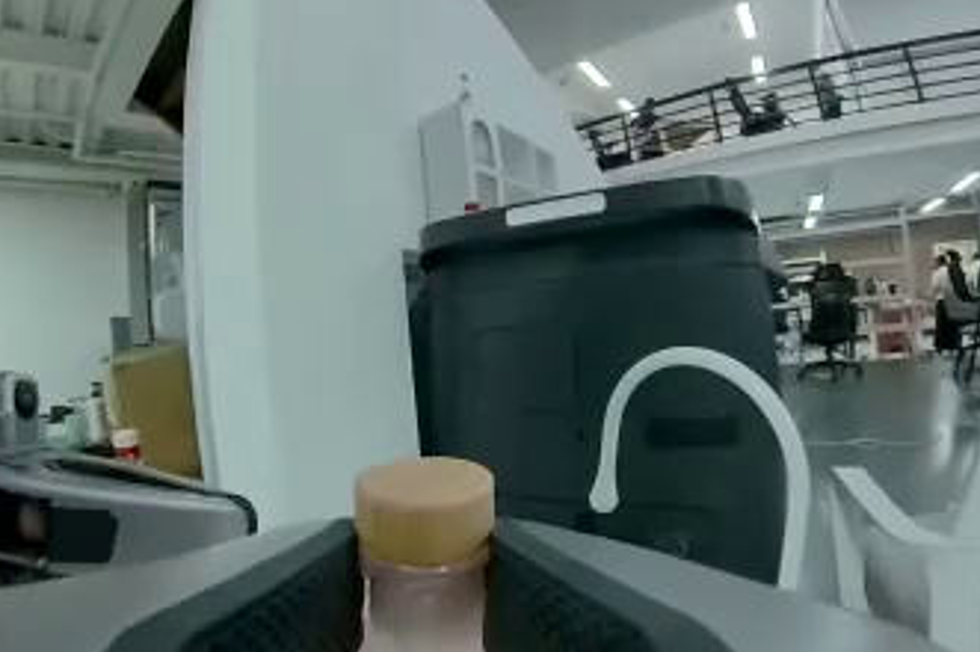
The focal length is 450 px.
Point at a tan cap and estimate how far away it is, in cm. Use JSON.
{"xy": [427, 511], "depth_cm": 9.7}
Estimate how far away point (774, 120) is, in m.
4.139
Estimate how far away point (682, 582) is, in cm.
7.2
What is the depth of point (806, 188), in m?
4.261
